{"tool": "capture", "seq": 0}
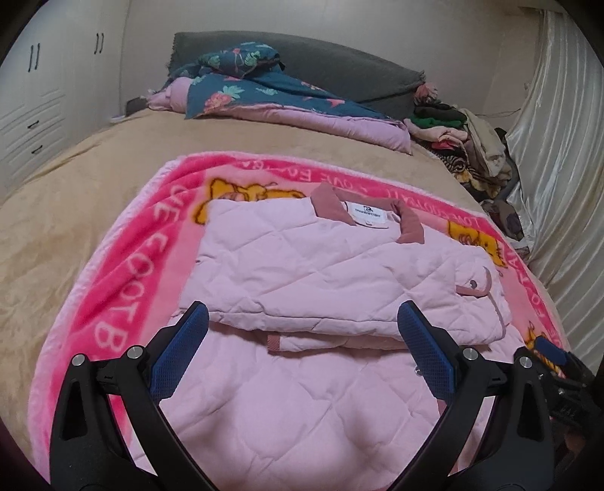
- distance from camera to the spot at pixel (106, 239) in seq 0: 29 centimetres
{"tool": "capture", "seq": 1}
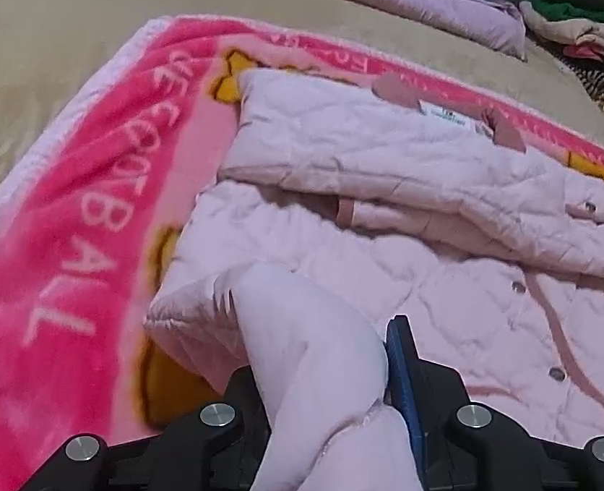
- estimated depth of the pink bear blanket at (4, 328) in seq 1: 23 centimetres
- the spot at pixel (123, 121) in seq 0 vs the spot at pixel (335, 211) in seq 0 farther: the spot at pixel (123, 121) in seq 0
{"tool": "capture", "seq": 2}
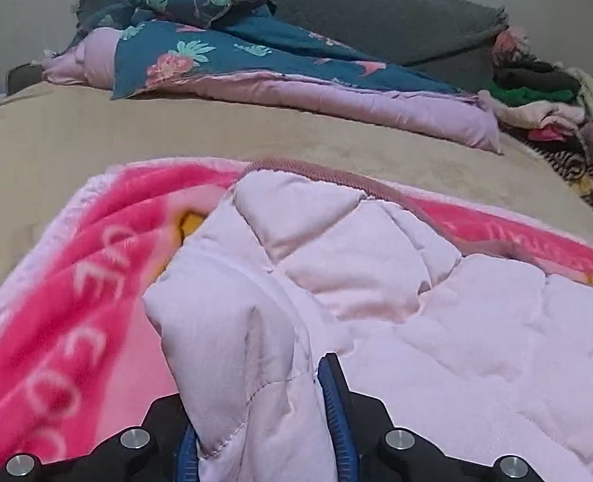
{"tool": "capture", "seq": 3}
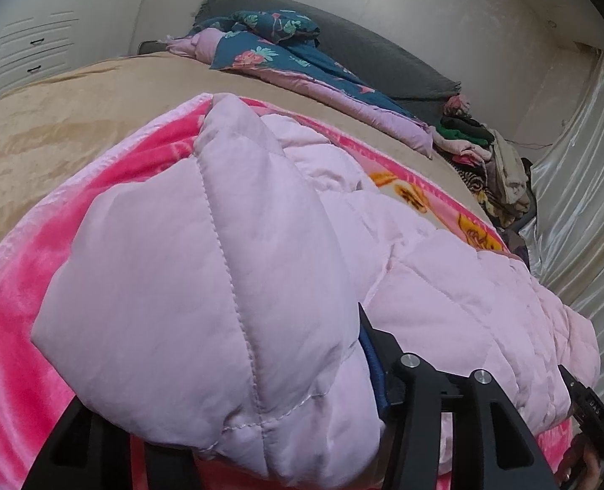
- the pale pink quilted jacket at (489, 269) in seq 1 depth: 36 centimetres
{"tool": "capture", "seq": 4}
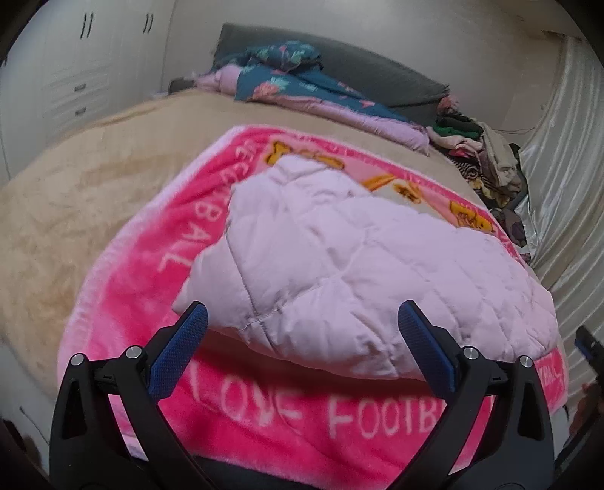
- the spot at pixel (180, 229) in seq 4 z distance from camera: 30 centimetres
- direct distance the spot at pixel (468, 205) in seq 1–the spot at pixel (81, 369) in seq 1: 30 centimetres
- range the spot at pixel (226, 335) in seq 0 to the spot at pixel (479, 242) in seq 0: 66 centimetres
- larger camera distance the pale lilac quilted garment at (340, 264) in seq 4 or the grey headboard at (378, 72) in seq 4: the grey headboard
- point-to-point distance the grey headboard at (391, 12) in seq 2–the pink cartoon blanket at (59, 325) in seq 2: 189 centimetres
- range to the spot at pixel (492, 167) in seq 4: 132 centimetres
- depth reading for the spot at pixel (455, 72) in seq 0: 144 centimetres
